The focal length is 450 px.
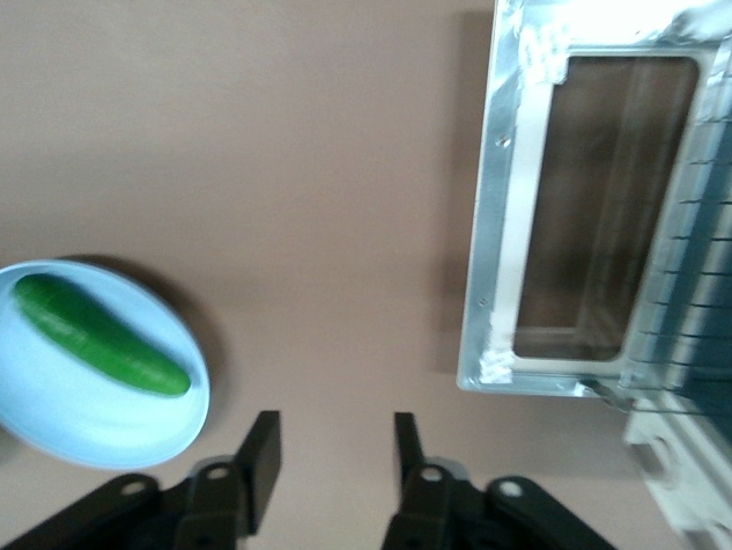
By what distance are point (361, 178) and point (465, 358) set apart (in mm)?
165

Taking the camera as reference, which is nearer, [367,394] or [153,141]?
[153,141]

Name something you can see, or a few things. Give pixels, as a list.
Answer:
- dark window [597, 205]

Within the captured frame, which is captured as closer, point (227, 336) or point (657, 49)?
point (657, 49)

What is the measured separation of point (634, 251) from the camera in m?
0.357

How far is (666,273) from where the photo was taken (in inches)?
12.38

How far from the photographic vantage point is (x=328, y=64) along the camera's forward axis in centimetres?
31.3

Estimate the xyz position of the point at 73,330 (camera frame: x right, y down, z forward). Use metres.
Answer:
(-0.241, 0.046, 0.367)

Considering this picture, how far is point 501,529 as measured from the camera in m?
0.095

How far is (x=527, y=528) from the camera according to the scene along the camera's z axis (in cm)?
8.8

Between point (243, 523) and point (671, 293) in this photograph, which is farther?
point (671, 293)

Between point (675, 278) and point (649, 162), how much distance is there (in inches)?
3.49

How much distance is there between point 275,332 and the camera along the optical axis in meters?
0.404

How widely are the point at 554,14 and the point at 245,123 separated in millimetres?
217

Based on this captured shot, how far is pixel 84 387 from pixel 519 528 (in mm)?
465

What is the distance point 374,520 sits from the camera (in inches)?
19.67

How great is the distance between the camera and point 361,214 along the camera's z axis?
0.356 m

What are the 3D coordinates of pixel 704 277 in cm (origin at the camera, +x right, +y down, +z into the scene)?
(23.7, 0.2, 30.6)
